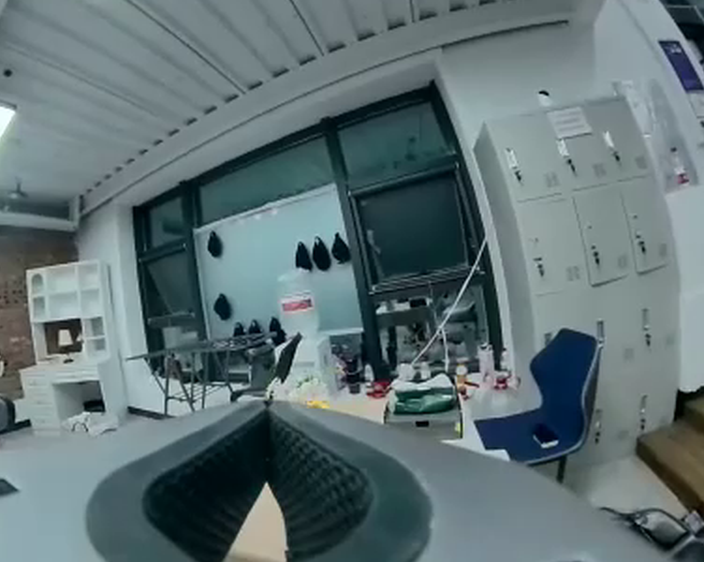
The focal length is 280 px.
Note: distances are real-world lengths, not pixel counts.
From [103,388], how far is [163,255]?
165.3 centimetres

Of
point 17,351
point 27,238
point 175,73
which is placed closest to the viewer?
point 175,73

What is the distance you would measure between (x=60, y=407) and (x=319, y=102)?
400.8 cm

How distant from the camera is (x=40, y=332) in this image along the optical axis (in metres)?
2.064

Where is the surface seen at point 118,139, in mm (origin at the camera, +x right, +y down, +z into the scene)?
(-2170, -1393, 1926)

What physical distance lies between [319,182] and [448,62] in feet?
4.628

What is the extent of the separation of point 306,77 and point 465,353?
8.460ft

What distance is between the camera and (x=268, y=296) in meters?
2.523

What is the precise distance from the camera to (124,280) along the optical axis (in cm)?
262.6

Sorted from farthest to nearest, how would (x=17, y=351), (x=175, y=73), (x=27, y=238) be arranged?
(x=27, y=238)
(x=17, y=351)
(x=175, y=73)

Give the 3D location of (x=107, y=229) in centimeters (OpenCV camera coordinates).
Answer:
(-296.0, -62.9, 260.4)

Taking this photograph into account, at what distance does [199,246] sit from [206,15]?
7.006ft

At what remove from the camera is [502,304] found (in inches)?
74.95

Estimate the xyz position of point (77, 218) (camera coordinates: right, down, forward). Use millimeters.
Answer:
(-3573, -829, 2566)

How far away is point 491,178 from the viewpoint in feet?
5.092

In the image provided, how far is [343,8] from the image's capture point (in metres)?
1.453

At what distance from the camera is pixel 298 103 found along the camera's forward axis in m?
2.013

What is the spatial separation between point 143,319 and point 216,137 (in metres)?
2.349

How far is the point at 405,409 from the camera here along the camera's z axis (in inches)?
30.48

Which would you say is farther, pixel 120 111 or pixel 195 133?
pixel 195 133

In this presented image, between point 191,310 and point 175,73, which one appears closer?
point 175,73

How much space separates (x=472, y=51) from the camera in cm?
173.3

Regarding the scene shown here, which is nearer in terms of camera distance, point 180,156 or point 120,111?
point 120,111
